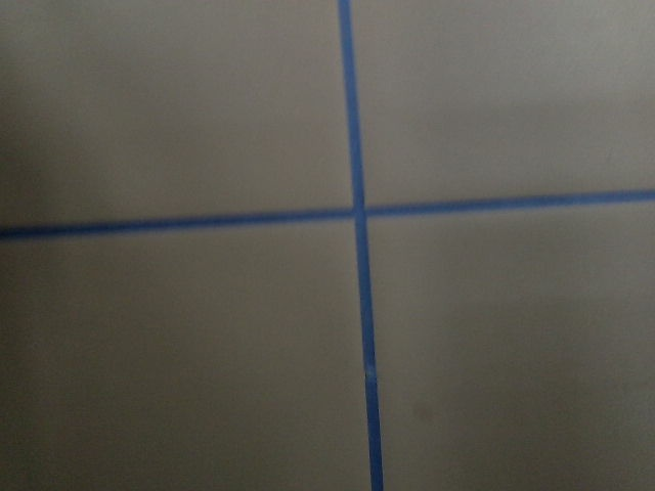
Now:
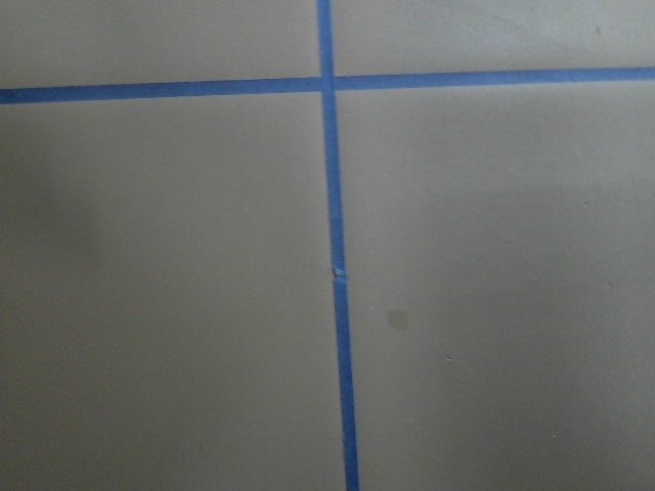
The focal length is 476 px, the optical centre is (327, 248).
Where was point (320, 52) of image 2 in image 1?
[354, 186]
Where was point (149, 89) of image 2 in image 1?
[213, 221]
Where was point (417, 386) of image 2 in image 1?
[440, 475]
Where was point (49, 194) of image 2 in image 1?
[134, 308]
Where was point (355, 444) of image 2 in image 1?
out of view
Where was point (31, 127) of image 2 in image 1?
[120, 254]
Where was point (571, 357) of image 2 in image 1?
[585, 453]
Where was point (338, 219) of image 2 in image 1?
[369, 327]
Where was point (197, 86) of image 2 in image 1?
[251, 218]
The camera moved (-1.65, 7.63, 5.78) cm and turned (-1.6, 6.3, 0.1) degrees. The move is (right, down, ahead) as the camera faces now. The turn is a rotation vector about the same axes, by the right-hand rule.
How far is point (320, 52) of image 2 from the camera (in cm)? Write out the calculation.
Match in image 1: (354, 186)
Lens distortion: small
Corrected for the turn = (354, 186) rotated by (1.6, -6.3, -0.1) degrees = (301, 172)
Disparity in y = 172 - 52 = 120 px
Pixels from centre = 172 - 248 = -76 px
Depth = (focal length × move down - pixels from centre × move ahead) / disparity = (476 × 7.63 - (-76) × 5.78) / 120 = (3631.88 - (-439.28)) / 120 = 4071.16 / 120 = 33.9 cm
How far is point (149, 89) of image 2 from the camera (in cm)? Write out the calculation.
Match in image 1: (213, 221)
Lens distortion: small
Corrected for the turn = (213, 221) rotated by (1.6, -6.3, -0.1) degrees = (156, 207)
Disparity in y = 207 - 89 = 118 px
Pixels from centre = 207 - 248 = -41 px
Depth = (focal length × move down - pixels from centre × move ahead) / disparity = (476 × 7.63 - (-41) × 5.78) / 118 = (3631.88 - (-236.98)) / 118 = 3868.86 / 118 = 32.8 cm
